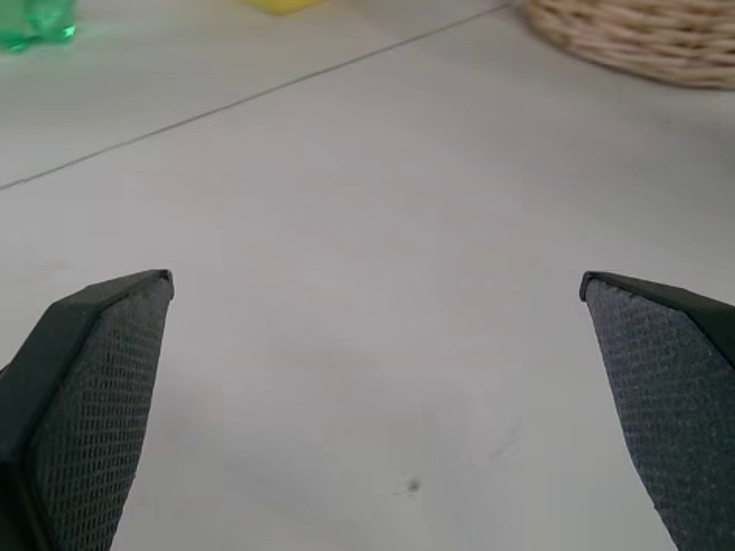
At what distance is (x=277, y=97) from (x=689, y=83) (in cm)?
26.3

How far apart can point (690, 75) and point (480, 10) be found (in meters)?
0.15

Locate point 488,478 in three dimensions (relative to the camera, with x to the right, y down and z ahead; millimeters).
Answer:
(33, 56, 173)

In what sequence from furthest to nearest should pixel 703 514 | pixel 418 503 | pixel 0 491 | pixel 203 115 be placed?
pixel 203 115
pixel 418 503
pixel 703 514
pixel 0 491

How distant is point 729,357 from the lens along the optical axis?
2.79 inches

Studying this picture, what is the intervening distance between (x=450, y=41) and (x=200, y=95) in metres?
0.18

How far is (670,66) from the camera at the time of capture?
15.22 inches

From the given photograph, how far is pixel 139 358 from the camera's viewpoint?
0.09 meters

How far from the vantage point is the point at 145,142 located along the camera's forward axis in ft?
0.91

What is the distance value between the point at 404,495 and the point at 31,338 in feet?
0.40

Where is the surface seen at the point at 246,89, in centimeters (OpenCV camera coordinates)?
(-6.4, -10.0, 32.1)

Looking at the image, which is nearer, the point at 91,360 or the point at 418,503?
the point at 91,360

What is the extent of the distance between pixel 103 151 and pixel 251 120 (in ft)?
0.24

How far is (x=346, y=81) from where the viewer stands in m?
0.34

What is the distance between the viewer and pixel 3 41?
0.32 metres

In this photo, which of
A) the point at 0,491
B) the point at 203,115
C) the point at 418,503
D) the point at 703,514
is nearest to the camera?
the point at 0,491

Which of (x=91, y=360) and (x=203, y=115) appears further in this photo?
(x=203, y=115)

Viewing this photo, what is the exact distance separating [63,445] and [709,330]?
7.4 cm

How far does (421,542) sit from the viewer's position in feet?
0.52

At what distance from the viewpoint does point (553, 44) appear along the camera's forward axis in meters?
0.42

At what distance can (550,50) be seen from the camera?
413 mm

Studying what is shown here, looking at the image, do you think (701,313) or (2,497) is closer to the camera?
(2,497)

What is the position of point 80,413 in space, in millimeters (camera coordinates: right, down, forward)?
(-32, 15, 66)
